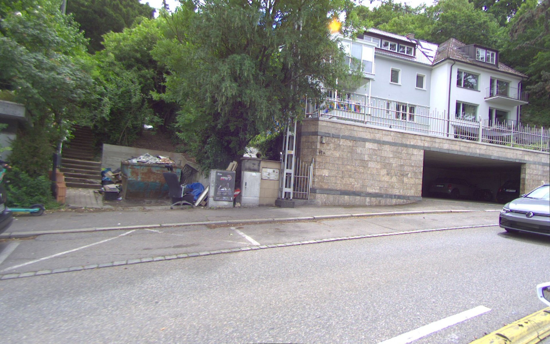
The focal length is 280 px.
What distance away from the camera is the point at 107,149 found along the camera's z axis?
13244 millimetres

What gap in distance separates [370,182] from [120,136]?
12147 millimetres

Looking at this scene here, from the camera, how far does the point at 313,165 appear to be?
11.3 m

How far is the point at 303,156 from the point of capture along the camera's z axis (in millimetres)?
11441

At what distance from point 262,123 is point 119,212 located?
461cm

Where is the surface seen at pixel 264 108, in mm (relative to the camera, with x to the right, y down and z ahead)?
(-368, -1786, 8015)

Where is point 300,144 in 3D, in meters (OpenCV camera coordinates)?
(0.95, -1.14, 11.51)

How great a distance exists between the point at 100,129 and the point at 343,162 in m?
11.7

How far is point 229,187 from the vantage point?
916 cm

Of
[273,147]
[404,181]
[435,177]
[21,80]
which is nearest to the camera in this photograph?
[21,80]

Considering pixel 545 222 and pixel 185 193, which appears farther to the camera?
pixel 185 193

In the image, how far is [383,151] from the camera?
12.2 m

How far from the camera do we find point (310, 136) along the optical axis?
37.2ft

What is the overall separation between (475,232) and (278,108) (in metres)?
6.60

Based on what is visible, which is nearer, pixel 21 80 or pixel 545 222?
pixel 21 80

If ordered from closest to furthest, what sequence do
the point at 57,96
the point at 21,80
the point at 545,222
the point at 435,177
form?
the point at 21,80 < the point at 545,222 < the point at 57,96 < the point at 435,177

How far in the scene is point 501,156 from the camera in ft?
46.5

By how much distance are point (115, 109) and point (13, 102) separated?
255 inches

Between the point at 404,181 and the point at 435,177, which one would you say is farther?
the point at 435,177

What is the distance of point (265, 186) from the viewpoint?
395 inches

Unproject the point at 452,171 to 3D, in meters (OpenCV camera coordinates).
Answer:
(14.35, -0.23, 23.10)

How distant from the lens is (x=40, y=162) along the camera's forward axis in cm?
790

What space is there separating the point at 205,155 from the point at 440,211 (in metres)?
9.45
